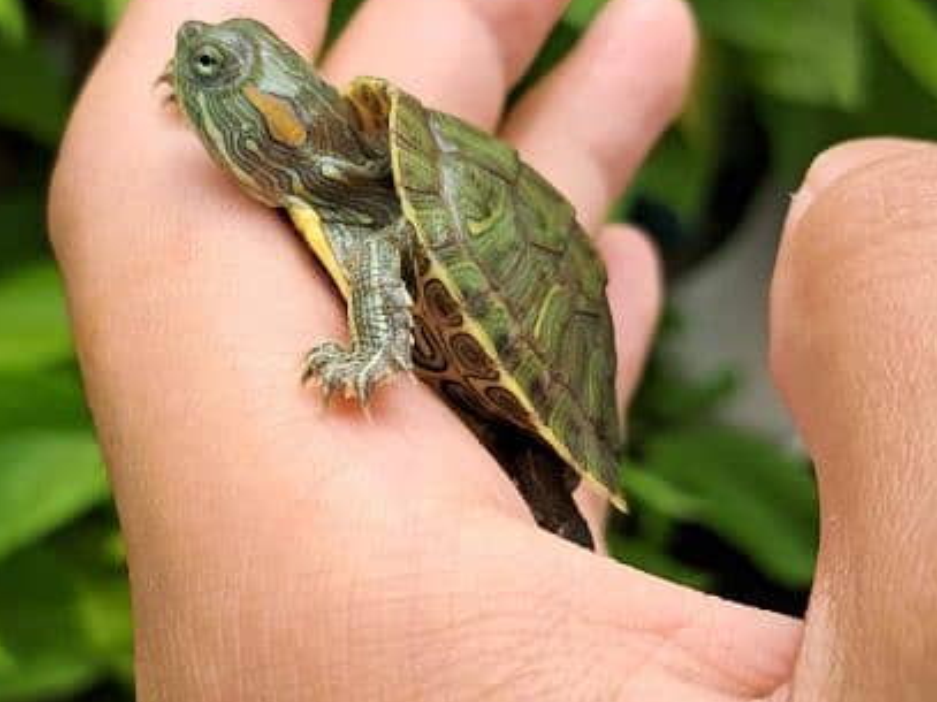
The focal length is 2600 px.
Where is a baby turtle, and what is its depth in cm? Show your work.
Pixel: (424, 254)
Edge pixels: (199, 24), (622, 502)
Size in the image = √((622 - 199)² + (502 - 24)²) = 638 px
True size ≈ 4.9 cm
Distance = focal length × true size / size in the image = 2600 × 4.9 / 638 = 20.0 cm
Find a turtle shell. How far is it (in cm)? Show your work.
Pixel: (500, 281)
Edge pixels: (376, 79), (615, 502)
Size in the image = √((615 - 376)² + (502 - 79)²) = 486 px
True size ≈ 3.7 cm
Distance = focal length × true size / size in the image = 2600 × 3.7 / 486 = 19.8 cm
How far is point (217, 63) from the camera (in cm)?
19.8
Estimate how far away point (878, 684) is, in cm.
15.2
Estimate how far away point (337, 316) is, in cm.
19.3
